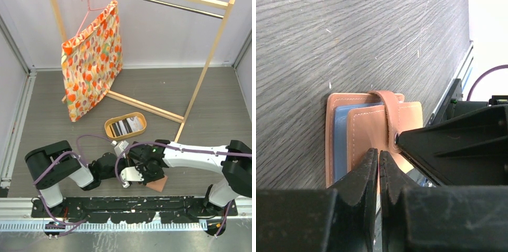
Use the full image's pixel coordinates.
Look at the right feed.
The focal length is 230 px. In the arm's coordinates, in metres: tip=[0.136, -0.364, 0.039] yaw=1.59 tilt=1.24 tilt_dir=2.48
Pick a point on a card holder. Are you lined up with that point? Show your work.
Card holder: pixel (339, 126)
Going straight down, the gripper lands at: (377, 154)
Offset right in the picture ≈ -0.023 m
Offset up in the picture ≈ 0.019 m
Picture right, in the arm's axes = (cos(yaw), sin(yaw)) = (cos(1.59), sin(1.59)) = (-0.019, 1.000)
Picture up, in the arm's axes = (-sin(yaw), cos(yaw)) = (-1.000, -0.019)
Move = offset right * picture right + offset up * picture up = -0.023 * (-0.019, 1.000) + 0.019 * (-1.000, -0.019) = (-0.019, -0.023) m
Target = tip + move = (0.136, -0.364) + (-0.019, -0.023) = (0.117, -0.387) m
Distance to move = sqrt((-0.019)^2 + (-0.023)^2) = 0.030 m
Lined up (within 0.02 m)? 0.030 >= 0.02, so no
